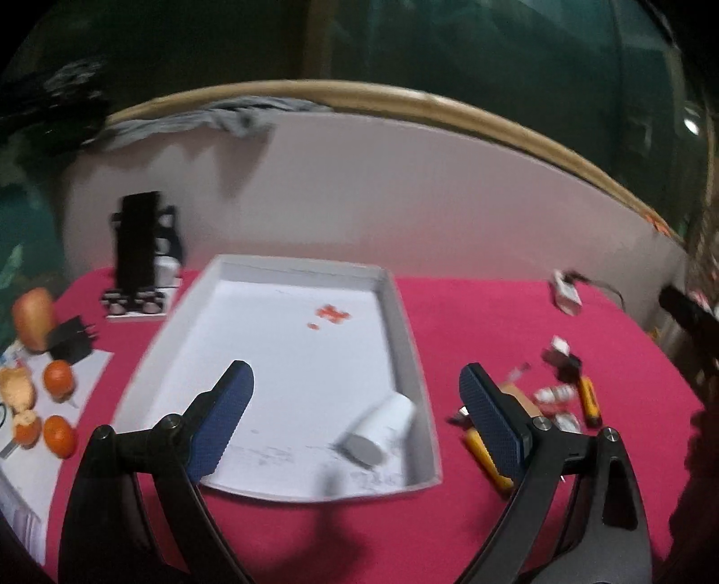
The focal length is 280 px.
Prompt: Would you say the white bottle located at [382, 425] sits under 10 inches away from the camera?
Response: yes

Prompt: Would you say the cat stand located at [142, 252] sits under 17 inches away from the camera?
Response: yes

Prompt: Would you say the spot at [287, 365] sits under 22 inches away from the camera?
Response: yes

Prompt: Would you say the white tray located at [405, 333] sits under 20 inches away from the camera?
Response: yes

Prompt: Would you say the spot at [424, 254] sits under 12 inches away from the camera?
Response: no

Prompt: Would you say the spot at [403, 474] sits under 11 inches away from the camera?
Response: yes

